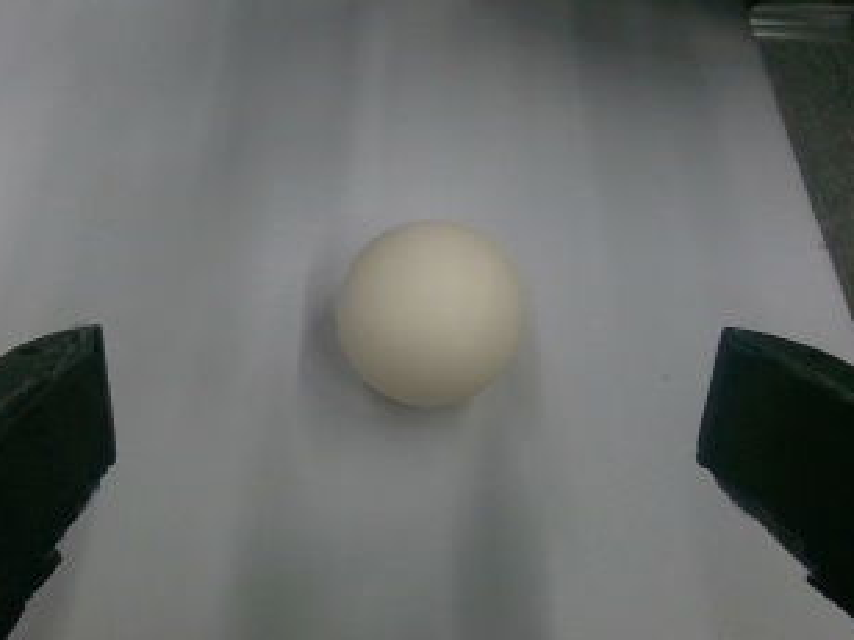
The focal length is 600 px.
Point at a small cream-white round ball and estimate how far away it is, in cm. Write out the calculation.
Pixel: (431, 311)
Edges: (336, 315), (525, 315)
Apparent size = 525 - 336 = 189 px
Physical size ≈ 3.9 cm
Distance from the camera = focal length × physical size / apparent size = 600 × 3.9 / 189 = 12.4 cm
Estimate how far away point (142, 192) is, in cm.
16.9
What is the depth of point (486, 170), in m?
0.173
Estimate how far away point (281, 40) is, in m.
0.194
